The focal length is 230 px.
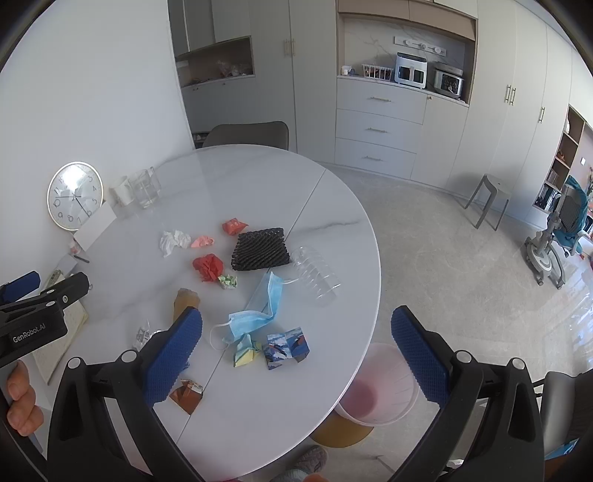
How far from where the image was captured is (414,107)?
1.50 m

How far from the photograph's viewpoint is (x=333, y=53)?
1.40m

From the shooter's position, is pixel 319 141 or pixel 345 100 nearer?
pixel 345 100

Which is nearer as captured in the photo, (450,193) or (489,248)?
(489,248)

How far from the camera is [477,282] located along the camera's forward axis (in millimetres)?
1246

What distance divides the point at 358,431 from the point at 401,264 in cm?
108.2

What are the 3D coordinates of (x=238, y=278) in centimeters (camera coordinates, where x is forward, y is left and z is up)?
(48.8, 12.5, -7.4)

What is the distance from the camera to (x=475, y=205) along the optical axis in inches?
71.73

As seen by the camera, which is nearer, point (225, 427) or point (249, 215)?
point (225, 427)

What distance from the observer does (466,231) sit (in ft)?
5.17

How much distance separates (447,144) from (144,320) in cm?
234.8

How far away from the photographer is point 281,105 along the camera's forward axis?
193.6cm

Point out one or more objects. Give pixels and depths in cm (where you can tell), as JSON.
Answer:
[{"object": "blue printed box", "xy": [287, 350], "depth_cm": 34.1}, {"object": "pink bin", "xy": [378, 389], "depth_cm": 65.0}, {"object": "grey stool", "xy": [487, 200]}, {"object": "clear plastic tray", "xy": [315, 274]}, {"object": "blue face mask", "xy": [256, 315], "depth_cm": 39.1}]

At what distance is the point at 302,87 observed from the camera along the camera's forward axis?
173.0 centimetres

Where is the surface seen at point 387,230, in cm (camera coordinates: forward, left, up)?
(161.5, -68.7, 11.0)

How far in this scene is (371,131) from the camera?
1833 millimetres

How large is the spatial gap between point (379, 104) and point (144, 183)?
6.138 ft

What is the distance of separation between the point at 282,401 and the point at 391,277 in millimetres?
1196
